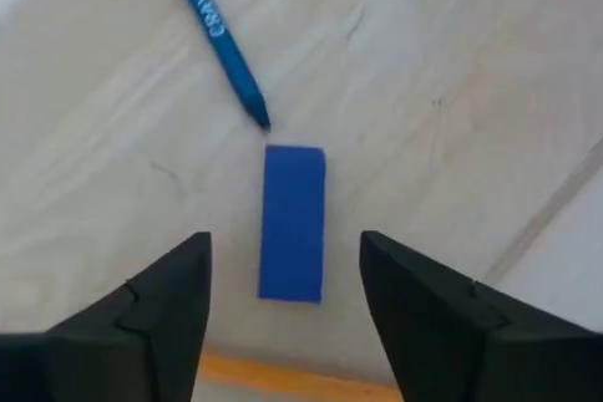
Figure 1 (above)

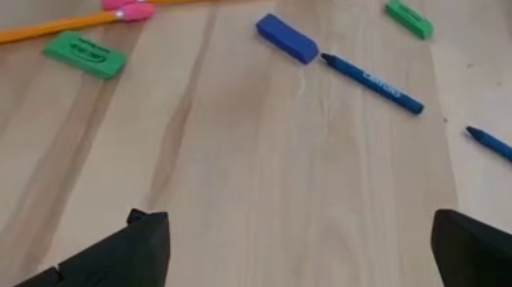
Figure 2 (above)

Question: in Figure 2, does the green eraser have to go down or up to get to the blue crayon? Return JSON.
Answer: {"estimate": "down"}

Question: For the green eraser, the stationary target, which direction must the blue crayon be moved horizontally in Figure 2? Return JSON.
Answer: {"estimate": "left"}

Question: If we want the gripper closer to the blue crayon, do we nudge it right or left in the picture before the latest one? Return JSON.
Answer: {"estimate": "left"}

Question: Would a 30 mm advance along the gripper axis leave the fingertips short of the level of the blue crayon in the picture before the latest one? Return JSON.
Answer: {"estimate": true}

